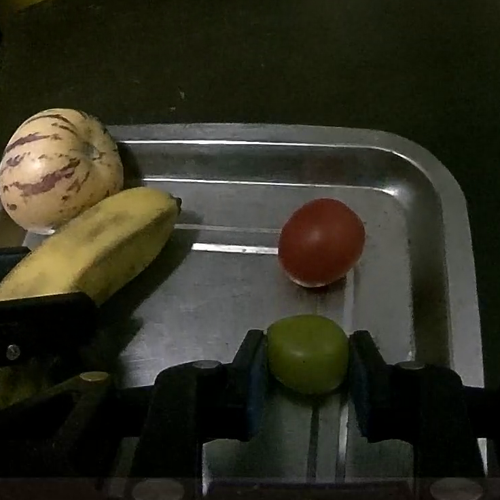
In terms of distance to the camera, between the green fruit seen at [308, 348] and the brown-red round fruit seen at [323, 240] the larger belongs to the brown-red round fruit.
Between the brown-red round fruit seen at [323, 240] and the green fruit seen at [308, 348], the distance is 4 centimeters.
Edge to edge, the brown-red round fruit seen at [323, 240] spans 3 centimeters.
